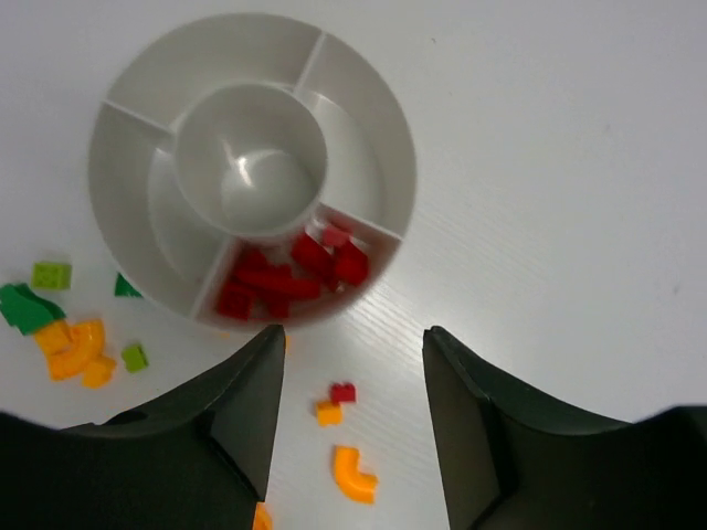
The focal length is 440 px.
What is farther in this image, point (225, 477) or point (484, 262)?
point (484, 262)

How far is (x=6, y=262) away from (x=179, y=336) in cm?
11.4

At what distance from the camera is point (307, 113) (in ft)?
0.585

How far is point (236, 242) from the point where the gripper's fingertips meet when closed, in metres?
0.086

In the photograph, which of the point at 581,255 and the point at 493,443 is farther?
the point at 581,255

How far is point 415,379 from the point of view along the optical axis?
30.1 centimetres

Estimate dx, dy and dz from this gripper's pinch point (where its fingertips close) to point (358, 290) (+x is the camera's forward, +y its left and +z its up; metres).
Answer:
(0.069, -0.001, 0.011)

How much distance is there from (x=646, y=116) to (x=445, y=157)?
0.537 ft

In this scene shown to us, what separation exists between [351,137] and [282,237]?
0.090 meters

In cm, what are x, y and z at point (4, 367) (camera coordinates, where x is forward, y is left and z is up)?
(26.5, 22.0, -6.0)

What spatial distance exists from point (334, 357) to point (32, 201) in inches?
8.42

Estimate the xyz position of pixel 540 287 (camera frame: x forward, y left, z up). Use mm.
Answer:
(314, -130, -12)

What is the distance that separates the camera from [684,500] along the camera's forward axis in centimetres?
3.5

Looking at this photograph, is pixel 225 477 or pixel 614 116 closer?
pixel 225 477

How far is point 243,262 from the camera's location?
0.778ft

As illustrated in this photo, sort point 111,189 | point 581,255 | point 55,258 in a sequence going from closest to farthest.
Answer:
point 111,189
point 55,258
point 581,255

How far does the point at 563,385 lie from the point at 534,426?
0.946 ft

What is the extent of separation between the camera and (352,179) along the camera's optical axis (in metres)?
0.276

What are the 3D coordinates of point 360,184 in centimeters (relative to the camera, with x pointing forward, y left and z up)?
(27.6, 0.1, 5.4)

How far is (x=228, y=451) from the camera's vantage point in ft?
0.263

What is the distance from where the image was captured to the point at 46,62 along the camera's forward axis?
27.0 centimetres

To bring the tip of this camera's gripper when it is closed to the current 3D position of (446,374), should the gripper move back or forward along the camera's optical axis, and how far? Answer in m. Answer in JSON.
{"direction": "back", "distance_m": 0.042}

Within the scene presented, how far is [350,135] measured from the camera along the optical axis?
0.893 feet

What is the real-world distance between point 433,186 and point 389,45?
0.102 m

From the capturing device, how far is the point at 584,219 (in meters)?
0.319

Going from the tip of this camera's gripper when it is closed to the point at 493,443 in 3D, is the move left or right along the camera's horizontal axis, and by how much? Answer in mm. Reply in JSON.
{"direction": "right", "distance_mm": 25}

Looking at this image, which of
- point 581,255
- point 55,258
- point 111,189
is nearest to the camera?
point 111,189
